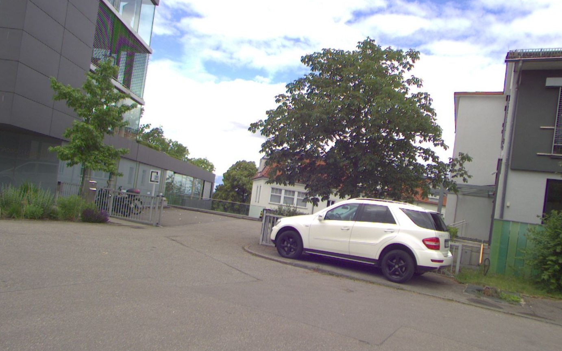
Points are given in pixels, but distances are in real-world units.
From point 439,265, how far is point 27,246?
823 centimetres

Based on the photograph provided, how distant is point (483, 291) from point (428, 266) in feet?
5.33

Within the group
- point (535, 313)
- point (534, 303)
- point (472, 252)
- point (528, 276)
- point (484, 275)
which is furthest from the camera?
point (472, 252)

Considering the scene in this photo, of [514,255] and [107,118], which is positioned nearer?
[514,255]

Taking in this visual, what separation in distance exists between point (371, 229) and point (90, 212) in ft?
30.5

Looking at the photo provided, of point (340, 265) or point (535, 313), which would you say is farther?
point (340, 265)

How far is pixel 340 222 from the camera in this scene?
9.83 meters

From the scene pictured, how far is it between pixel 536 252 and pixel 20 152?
19.7m

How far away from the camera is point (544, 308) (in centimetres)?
817

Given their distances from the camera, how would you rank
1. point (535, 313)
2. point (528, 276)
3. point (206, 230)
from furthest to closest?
point (206, 230)
point (528, 276)
point (535, 313)

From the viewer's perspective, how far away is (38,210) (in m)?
12.3

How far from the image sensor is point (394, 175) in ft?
40.4

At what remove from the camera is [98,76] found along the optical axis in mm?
14072

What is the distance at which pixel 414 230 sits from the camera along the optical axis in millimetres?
8927

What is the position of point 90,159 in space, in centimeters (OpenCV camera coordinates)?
(-624, -47, 1348)

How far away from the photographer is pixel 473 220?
76.5 ft

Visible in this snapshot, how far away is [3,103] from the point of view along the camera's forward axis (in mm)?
14416

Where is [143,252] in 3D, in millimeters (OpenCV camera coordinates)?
(-3000, 1624, 8825)

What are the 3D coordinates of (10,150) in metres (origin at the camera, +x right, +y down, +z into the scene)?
(-11.67, -1.01, 17.83)

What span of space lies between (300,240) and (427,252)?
3.19 metres

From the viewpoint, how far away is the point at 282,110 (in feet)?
43.8

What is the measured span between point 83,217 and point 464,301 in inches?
456

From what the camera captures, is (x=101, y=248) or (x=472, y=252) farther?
(x=472, y=252)
